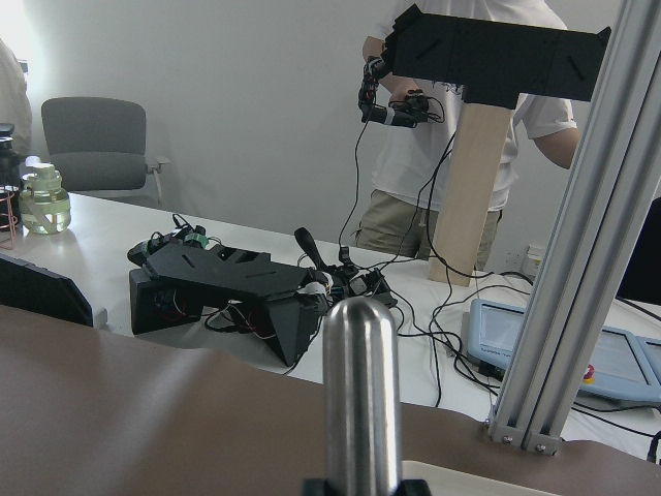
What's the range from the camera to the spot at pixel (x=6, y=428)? 17.3in
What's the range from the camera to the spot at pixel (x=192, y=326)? 32.1in
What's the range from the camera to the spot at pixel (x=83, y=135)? 86.0in
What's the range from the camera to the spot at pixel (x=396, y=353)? 5.3in
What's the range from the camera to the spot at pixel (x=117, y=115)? 87.0in
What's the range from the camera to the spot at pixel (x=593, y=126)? 14.9in
